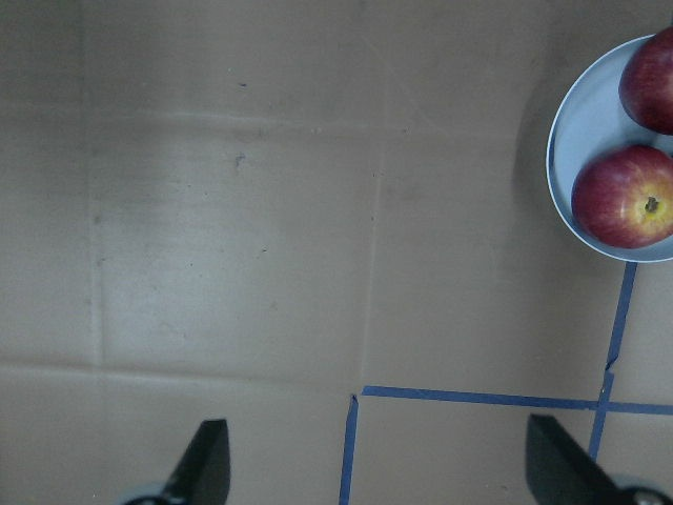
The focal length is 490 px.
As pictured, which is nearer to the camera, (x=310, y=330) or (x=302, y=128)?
(x=302, y=128)

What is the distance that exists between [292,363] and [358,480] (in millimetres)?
140

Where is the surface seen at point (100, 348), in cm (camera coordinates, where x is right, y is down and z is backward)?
(-22.2, 8.8, -45.5)

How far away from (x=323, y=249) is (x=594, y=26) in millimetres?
288

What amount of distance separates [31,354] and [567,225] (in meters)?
0.504

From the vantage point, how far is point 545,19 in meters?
0.393

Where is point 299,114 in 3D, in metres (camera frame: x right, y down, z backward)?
(-0.032, -0.118, -0.410)

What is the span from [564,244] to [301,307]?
9.48 inches

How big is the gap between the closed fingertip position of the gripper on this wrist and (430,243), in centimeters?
28.9

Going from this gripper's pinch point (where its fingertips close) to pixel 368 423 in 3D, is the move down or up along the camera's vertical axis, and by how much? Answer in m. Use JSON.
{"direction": "down", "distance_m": 0.105}

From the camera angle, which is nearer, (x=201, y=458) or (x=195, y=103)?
(x=201, y=458)

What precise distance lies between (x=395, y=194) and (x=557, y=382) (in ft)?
0.776

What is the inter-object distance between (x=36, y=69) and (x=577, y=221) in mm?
464

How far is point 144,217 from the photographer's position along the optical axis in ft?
1.408

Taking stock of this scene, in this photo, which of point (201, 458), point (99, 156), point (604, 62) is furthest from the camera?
point (99, 156)

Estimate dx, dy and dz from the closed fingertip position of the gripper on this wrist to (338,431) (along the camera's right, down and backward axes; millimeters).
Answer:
(-12, 114, -312)

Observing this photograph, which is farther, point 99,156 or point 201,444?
point 99,156

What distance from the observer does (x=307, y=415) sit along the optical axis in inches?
18.45

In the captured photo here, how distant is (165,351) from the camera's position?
45.6cm

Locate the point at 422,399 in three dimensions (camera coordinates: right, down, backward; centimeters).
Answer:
(8.0, 13.8, -46.4)

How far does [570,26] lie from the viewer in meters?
0.393

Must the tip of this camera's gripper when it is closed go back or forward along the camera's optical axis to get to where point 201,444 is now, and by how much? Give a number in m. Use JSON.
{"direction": "back", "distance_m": 0.032}

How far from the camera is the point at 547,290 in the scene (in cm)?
44.0

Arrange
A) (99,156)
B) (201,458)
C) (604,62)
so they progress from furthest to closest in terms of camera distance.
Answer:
1. (99,156)
2. (604,62)
3. (201,458)

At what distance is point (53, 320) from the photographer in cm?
44.9

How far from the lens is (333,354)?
1.493 ft

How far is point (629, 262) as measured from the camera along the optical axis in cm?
43.4
